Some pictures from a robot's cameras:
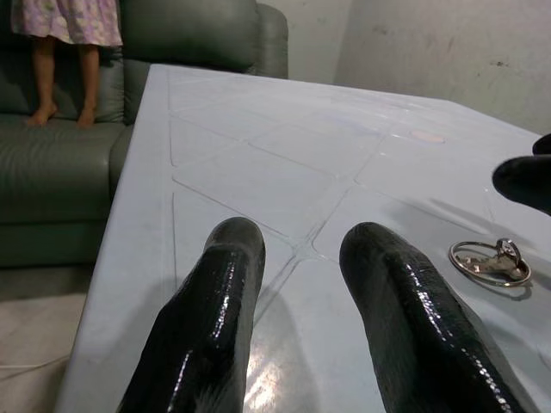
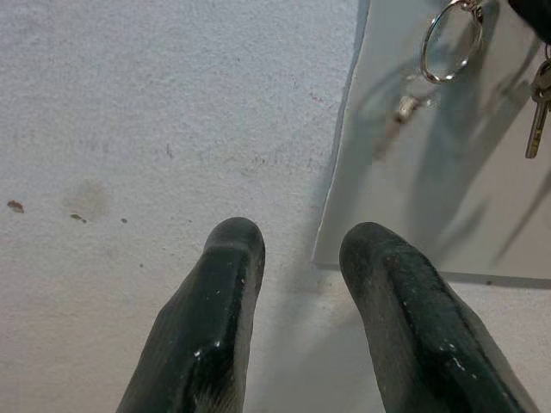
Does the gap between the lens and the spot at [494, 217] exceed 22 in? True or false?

false

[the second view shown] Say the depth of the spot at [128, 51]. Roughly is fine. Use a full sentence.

The spot at [128, 51] sits 7 in from the camera.

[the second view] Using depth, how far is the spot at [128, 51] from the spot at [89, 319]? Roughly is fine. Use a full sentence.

In the real scene, the spot at [128, 51] and the spot at [89, 319] are separated by 7 in, point to point.

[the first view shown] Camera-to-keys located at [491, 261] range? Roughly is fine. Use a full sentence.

The z-distance from the camera to the keys located at [491, 261] is 8 in.

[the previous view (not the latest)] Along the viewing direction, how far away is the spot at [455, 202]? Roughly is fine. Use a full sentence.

The distance from the camera to the spot at [455, 202] is 12 in.

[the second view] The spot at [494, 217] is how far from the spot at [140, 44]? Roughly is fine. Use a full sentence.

As the crow flies, the spot at [140, 44] to the spot at [494, 217] is 9 in.

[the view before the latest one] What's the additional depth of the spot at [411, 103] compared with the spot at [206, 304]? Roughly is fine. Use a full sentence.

The difference in camera distance, the spot at [411, 103] minus the spot at [206, 304], is 29 in.

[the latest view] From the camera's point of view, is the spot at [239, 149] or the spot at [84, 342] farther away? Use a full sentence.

Of the spot at [84, 342] and the spot at [239, 149], the more remote from the camera is the spot at [84, 342].

